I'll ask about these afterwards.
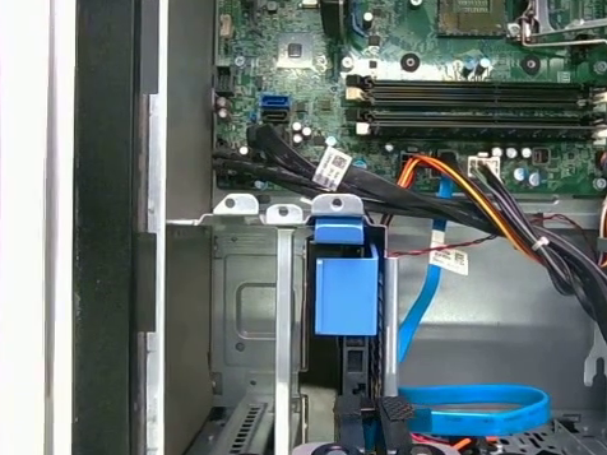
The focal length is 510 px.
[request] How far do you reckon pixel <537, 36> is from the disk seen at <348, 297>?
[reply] Best guess: 22.8 cm.
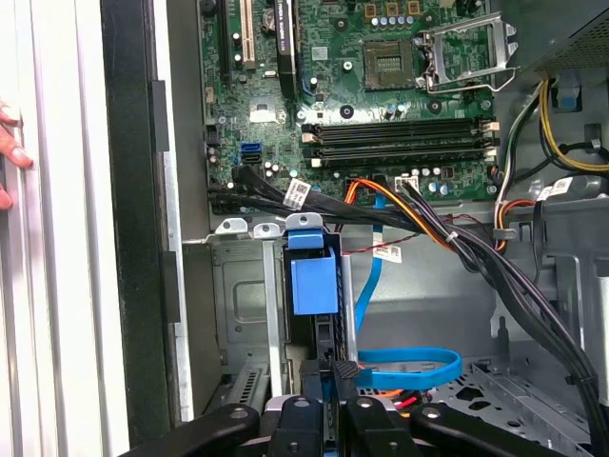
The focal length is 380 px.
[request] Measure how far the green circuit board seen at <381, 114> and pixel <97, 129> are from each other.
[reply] The distance is about 25.3 cm.
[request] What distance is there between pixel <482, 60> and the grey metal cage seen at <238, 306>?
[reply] Around 29.7 cm.
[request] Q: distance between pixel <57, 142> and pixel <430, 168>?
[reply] That's roughly 33.2 cm.
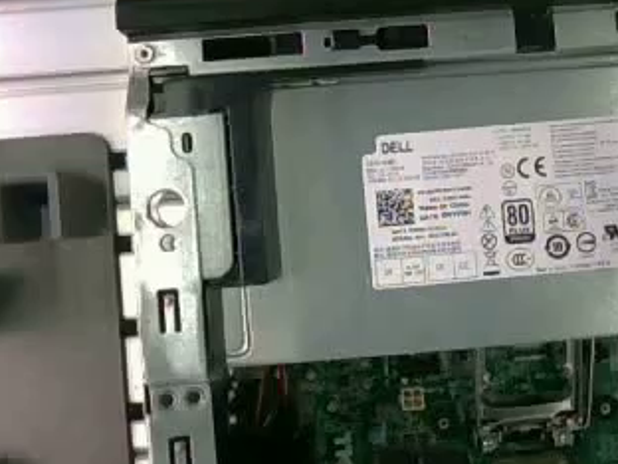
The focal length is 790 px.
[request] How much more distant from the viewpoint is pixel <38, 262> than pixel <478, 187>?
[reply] Roughly 16.3 cm farther from the camera.
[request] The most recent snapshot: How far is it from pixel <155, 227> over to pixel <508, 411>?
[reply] It's about 20.8 cm.
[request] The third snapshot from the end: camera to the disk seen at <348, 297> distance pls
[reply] I'd estimate 17.1 cm.
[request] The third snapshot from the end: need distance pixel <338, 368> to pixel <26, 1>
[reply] Straight line: 32.9 cm.
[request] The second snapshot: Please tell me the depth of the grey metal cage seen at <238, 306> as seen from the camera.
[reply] 33.1 cm, roughly.
